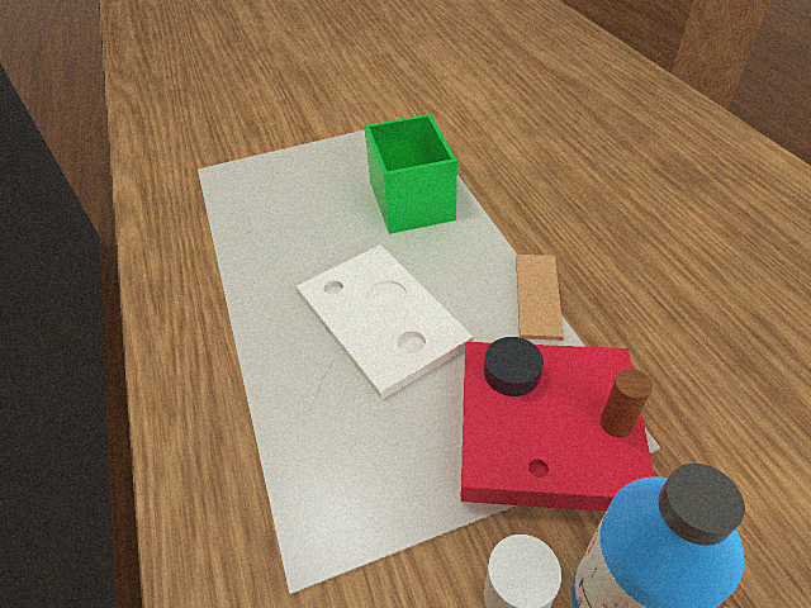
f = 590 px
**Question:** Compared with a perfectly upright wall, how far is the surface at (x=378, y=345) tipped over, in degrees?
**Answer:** 90 deg

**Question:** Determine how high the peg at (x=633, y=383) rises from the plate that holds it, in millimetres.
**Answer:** 49 millimetres

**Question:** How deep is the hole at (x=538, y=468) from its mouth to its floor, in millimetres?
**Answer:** 7 millimetres

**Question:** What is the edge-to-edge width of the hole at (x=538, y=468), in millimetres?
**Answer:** 13 millimetres

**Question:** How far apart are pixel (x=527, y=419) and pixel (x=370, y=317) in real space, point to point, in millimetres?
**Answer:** 158 millimetres

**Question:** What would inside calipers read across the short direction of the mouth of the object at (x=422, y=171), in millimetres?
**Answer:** 61 millimetres

